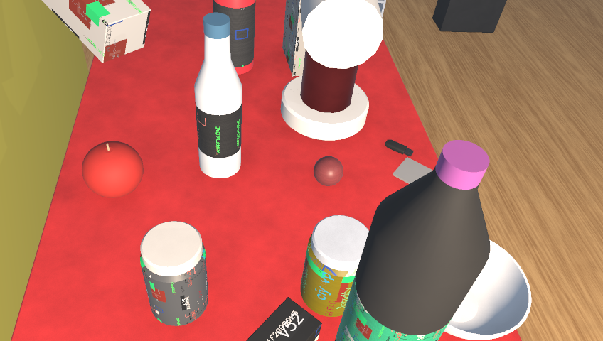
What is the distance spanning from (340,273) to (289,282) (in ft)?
0.364

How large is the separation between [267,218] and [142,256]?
0.717 ft

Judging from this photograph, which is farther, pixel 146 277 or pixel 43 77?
pixel 43 77

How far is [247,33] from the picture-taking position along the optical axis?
843 millimetres

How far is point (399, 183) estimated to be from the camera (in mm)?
735

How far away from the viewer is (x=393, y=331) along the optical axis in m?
0.397

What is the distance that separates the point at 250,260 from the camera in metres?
0.614

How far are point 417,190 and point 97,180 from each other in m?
0.433

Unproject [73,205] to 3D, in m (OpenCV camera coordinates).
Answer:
(-0.297, 0.046, 0.647)

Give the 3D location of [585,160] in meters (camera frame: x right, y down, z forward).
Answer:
(1.025, -0.037, 1.792)

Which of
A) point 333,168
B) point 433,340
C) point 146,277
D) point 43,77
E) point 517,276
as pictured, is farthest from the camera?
point 43,77

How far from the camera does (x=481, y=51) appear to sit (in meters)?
2.271

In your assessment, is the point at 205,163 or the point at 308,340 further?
the point at 205,163

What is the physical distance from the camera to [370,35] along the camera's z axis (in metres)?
0.667

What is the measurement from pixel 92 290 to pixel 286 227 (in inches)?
9.62

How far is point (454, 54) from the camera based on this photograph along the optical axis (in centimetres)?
222.9

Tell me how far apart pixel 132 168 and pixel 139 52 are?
357 millimetres

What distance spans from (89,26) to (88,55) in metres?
1.464

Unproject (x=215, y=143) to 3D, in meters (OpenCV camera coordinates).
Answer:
(-0.114, -0.035, 0.660)

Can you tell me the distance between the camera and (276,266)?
61.2 cm

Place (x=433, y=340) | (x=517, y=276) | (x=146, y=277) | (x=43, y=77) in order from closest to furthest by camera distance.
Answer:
(x=433, y=340), (x=146, y=277), (x=517, y=276), (x=43, y=77)

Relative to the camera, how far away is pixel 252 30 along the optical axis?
2.787ft
